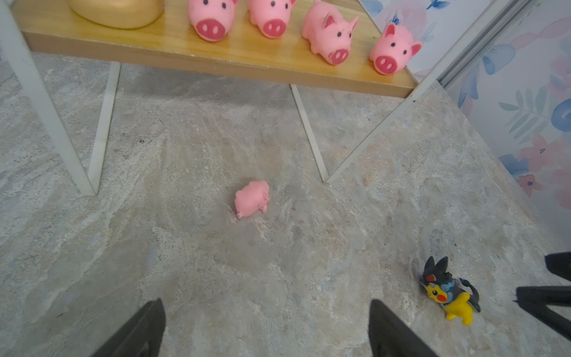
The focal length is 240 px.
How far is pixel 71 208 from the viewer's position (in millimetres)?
218

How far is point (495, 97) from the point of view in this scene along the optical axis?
0.63 metres

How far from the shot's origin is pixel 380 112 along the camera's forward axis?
0.50m

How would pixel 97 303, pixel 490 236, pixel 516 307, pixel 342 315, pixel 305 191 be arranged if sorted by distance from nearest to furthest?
pixel 97 303, pixel 342 315, pixel 305 191, pixel 516 307, pixel 490 236

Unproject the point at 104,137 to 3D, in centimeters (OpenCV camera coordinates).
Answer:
(-20.9, -4.4, 26.1)

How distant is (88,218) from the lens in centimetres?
21.9

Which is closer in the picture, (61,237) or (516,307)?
(61,237)

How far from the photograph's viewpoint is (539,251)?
446mm

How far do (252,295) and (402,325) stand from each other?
0.614ft

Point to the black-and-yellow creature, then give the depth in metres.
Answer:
(451, 291), 0.289 metres

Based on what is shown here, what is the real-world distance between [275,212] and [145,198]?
0.15 m

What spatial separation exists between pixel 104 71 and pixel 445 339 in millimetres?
529

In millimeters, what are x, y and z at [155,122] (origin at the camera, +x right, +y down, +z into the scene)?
(-169, -69, 300)

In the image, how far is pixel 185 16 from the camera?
0.16 metres

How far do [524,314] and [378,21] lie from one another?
1.759 ft

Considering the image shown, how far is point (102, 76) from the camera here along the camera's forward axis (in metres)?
0.30

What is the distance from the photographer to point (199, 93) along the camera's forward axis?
0.35 metres

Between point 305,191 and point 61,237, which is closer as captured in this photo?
point 61,237
